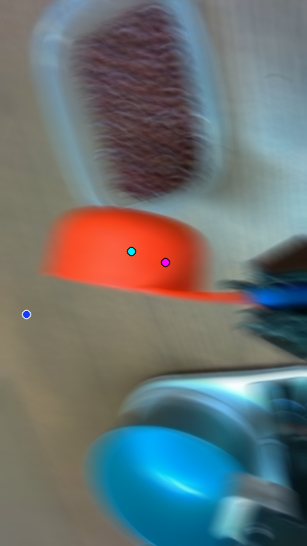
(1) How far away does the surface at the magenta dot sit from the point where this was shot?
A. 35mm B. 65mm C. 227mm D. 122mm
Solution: D.
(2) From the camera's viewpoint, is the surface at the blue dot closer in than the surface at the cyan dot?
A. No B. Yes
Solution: A.
